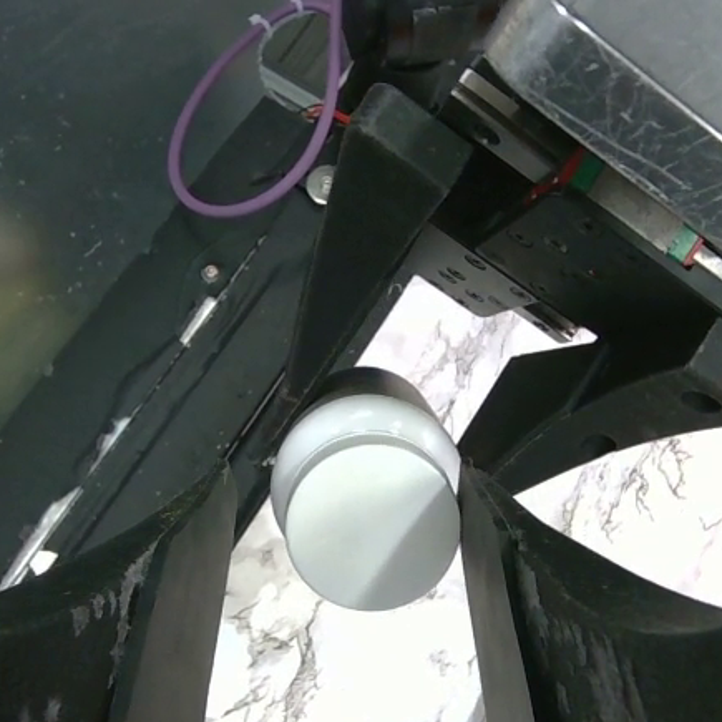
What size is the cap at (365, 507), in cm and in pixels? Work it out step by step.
True size: about 5.3 cm
Edges: (365, 392), (365, 611)
Apparent size = 611 - 392 = 219 px
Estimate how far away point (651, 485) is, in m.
0.425
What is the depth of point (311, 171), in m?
0.451
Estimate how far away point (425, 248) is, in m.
0.183
